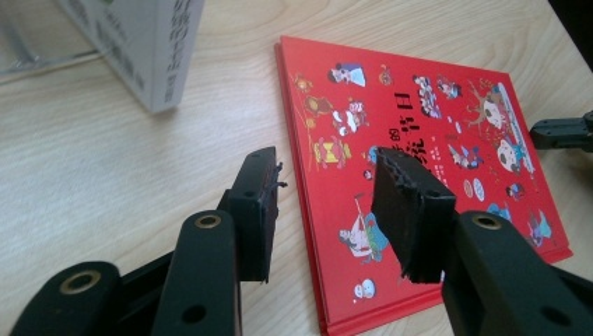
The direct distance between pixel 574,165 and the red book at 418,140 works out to 23.8 cm.
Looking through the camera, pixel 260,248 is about 7.8 cm away.
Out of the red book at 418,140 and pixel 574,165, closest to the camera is the red book at 418,140.
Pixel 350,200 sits 18.0 cm from the camera.
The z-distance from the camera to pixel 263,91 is 18.5 cm.
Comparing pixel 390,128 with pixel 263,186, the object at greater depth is pixel 390,128.
